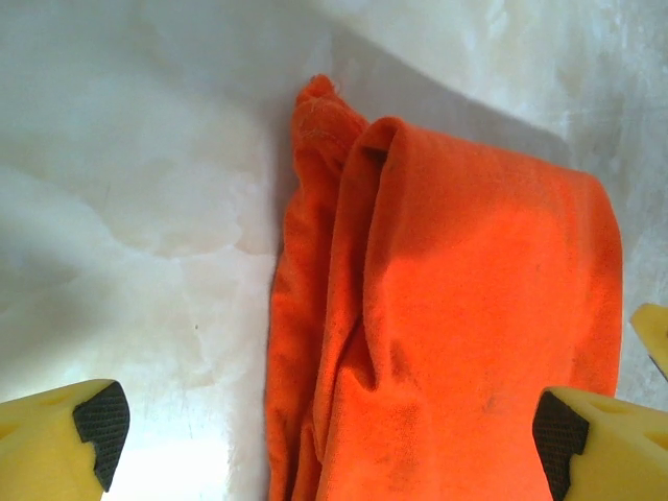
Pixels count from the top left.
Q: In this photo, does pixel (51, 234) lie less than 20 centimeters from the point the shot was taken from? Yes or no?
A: yes
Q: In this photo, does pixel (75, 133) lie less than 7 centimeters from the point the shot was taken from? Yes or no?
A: no
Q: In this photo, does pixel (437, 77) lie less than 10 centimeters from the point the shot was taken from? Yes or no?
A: no
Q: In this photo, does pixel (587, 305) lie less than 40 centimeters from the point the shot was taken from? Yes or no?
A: yes
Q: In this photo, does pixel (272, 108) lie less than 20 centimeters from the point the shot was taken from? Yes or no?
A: yes
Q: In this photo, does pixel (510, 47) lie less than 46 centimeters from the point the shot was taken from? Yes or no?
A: yes
